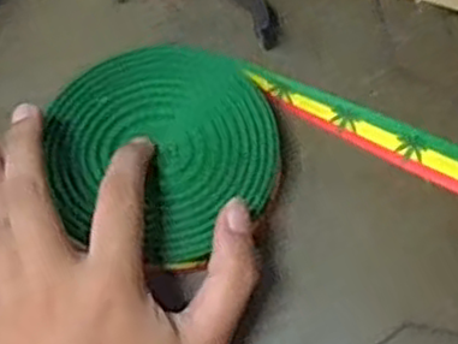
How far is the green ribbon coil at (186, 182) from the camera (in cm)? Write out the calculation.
Edge pixels: (44, 158), (283, 158)
Physical size ≈ 10.6 cm
Size in pixels = 283 − 44 = 239 px
Focal length ≈ 830 px
Depth = focal length × physical size / size in pixels = 830 × 10.6 / 239 = 36.8 cm
